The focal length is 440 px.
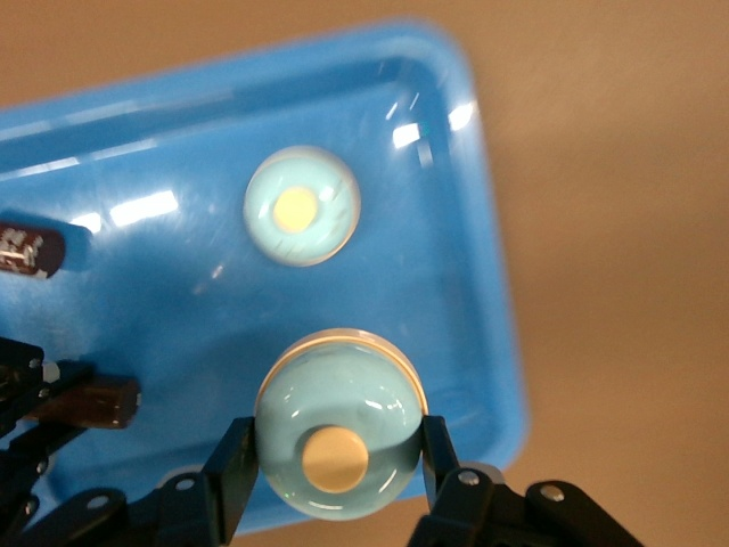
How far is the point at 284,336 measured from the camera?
0.902ft

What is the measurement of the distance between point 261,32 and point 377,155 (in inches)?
3.68

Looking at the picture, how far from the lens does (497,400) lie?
25.8 cm

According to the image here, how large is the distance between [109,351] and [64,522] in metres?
0.199

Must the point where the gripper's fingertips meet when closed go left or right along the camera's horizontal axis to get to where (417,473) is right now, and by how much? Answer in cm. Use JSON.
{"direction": "right", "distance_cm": 3.9}

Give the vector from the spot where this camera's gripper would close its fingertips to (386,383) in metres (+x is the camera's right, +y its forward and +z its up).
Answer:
(0.017, -0.028, 0.026)

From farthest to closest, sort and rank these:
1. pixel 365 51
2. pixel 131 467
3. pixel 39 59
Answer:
pixel 131 467 > pixel 39 59 > pixel 365 51

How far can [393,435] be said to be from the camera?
0.133 m

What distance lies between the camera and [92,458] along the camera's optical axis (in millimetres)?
286

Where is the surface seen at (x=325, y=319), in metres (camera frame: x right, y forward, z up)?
(-0.026, 0.274, -0.027)

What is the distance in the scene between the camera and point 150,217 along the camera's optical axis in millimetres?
258

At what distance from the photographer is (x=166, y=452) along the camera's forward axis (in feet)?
0.942

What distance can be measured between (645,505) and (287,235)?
1.021ft

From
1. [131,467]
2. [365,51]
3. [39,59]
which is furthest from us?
[131,467]

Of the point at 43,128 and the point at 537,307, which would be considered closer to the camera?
the point at 43,128

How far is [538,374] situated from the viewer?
288mm

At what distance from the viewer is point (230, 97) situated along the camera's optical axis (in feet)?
0.757

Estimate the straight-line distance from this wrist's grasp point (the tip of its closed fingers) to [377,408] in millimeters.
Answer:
40

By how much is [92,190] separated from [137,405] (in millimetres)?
132

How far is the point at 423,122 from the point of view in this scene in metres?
0.252

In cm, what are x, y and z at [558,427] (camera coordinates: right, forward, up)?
(12.9, 29.5, -10.3)

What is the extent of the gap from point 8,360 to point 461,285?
235 millimetres

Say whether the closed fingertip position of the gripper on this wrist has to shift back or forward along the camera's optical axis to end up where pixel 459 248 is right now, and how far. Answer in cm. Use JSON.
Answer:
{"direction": "forward", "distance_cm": 9.1}

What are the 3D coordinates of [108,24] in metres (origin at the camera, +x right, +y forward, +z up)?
(-0.143, 0.241, 0.139)

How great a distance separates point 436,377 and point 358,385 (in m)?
0.160

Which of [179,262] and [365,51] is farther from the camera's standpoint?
[179,262]
